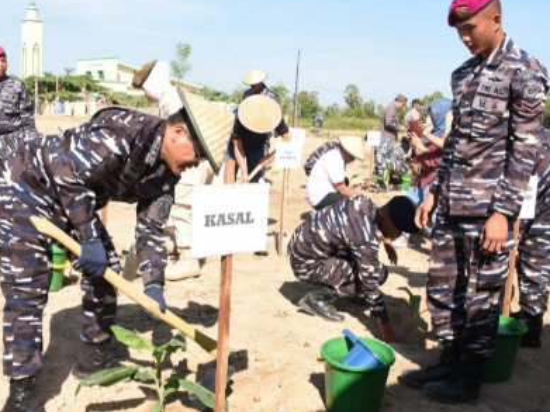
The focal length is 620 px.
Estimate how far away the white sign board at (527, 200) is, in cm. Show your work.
Edge pixels: (536, 175), (525, 220)
Actual size ≈ 31.2 cm
Apparent size = √((536 - 525)² + (220 - 175)²) = 46 px
Distance = focal length × actual size / apparent size = 620 × 31.2 / 46 = 420.5 cm
